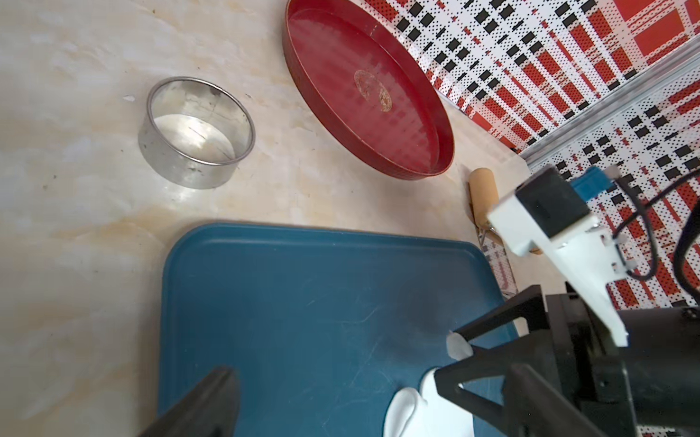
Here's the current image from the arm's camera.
Q1. in the picture how much farther away pixel (526, 3) is than pixel (134, 66)
I need it in inches. Number only.
A1. 12.0

Q2. How far does pixel (265, 178) lie from the point of view of this shot, in inches? Number only.
A2. 10.9

Q3. How far off is pixel (579, 44) from pixel (134, 66), in inches? Number only.
A3. 30.1

Q4. In this picture, how far from the camera is pixel (651, 423), in inches? Number only.
A4. 6.1

Q5. Please tell me the depth of pixel (579, 44) as seen from the camera. I need it in inches. Number only.
A5. 24.1

Q6. Could you figure out which of pixel (448, 195) and pixel (147, 60) is farther away?
A6. pixel (448, 195)

